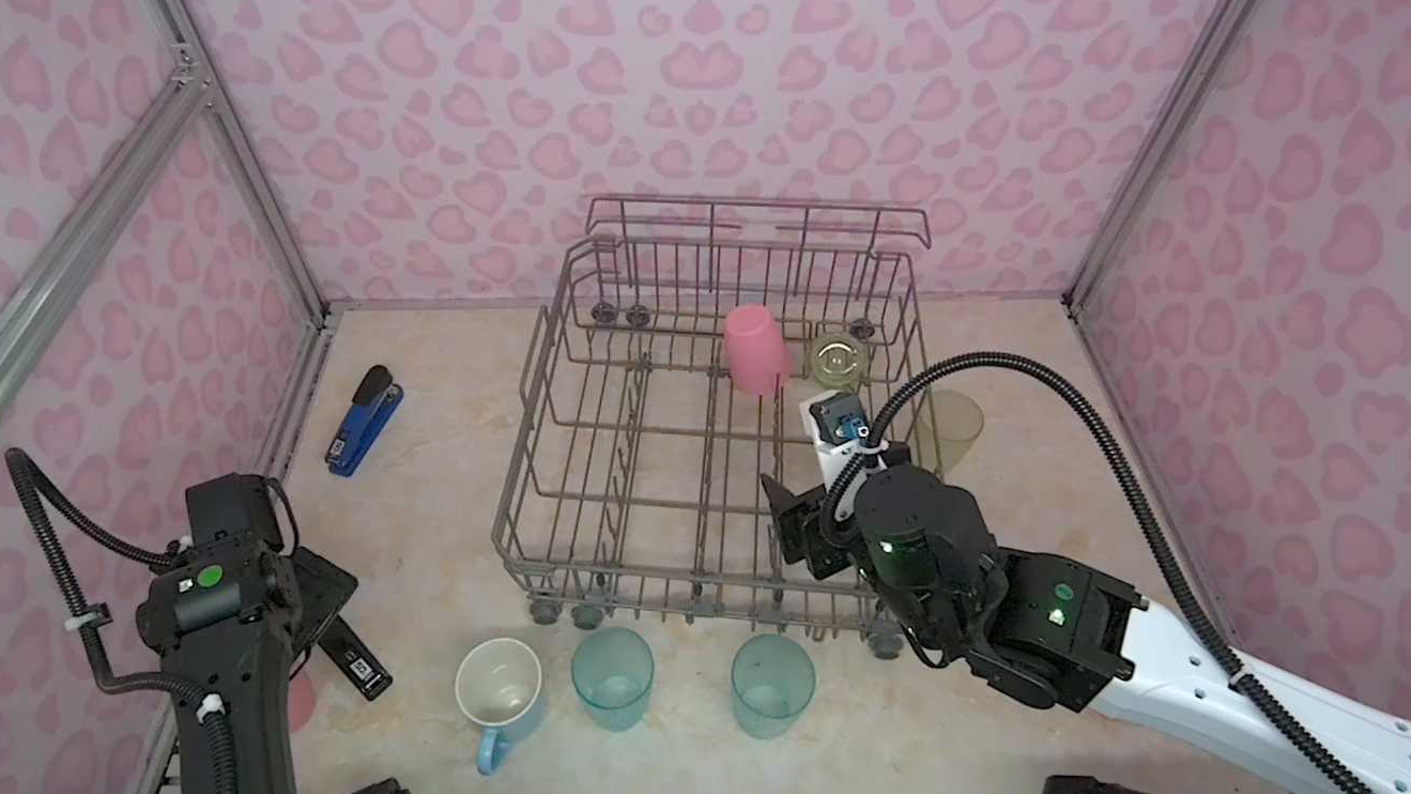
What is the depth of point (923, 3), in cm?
92.8
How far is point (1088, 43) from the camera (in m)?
0.958
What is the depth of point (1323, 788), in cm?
43.0
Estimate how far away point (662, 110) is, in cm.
102.6
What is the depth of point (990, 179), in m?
1.109
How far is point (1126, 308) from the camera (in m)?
1.159
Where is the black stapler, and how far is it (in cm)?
(362, 668), 84.3 cm
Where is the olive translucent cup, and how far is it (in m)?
(957, 415), 0.984 m
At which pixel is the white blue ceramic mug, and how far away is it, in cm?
(497, 685), 85.0 cm
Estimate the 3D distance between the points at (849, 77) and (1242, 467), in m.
0.660
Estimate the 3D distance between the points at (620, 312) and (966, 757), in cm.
70.7
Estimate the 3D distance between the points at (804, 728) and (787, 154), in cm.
70.6
